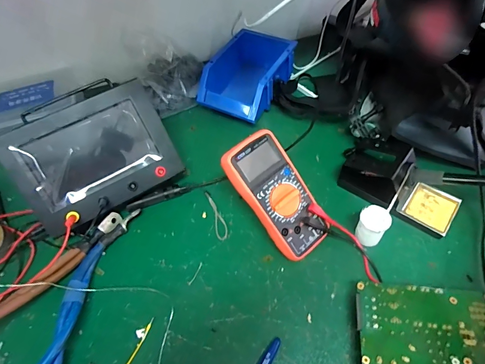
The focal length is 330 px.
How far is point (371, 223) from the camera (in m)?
0.422
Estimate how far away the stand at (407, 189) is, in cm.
47.0
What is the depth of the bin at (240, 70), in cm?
62.4
